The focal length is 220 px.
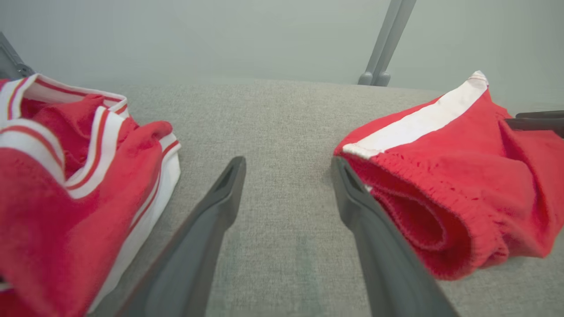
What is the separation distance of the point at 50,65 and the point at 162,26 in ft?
1.164

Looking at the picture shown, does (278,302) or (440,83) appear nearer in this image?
(278,302)

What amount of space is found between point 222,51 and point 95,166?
53.0 cm

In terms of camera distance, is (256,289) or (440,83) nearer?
(256,289)

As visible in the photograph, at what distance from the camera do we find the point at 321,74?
2.137 feet

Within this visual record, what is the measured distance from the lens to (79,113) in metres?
0.162

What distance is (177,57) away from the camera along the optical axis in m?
0.582

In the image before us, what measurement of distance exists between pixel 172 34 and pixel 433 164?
0.631m

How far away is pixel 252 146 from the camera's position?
0.215 metres

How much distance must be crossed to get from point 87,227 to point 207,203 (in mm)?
55

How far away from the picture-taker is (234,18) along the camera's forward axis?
0.526 meters

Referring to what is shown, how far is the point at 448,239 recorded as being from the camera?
12.4 cm

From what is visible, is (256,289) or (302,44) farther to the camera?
(302,44)

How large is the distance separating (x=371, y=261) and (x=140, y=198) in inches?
4.10

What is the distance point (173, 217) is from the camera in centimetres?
16.0

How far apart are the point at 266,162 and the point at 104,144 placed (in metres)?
0.121

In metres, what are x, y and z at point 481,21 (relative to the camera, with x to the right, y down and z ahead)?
(0.559, -0.364, 0.566)

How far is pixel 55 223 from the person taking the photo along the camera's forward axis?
86mm

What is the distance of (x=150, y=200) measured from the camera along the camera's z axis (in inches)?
5.31

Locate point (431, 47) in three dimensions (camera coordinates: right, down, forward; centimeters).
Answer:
(44.2, -30.7, 61.8)

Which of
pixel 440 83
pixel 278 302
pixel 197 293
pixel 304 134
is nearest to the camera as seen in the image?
pixel 197 293

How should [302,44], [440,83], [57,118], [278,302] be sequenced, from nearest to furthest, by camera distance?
1. [278,302]
2. [57,118]
3. [302,44]
4. [440,83]

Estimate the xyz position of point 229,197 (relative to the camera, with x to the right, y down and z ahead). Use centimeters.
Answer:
(-1.9, 1.7, 8.0)
